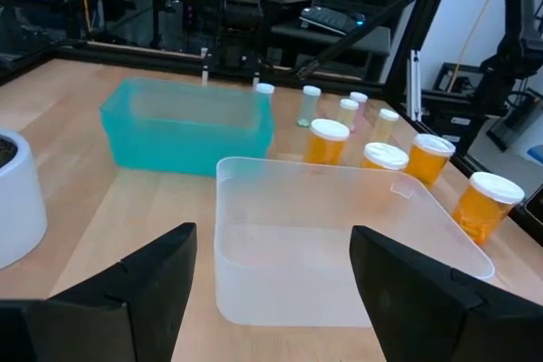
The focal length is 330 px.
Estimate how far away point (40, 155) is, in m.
0.380
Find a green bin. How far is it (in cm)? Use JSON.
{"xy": [187, 125], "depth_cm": 34.4}
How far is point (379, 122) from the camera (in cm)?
48.5
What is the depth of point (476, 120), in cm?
82.5
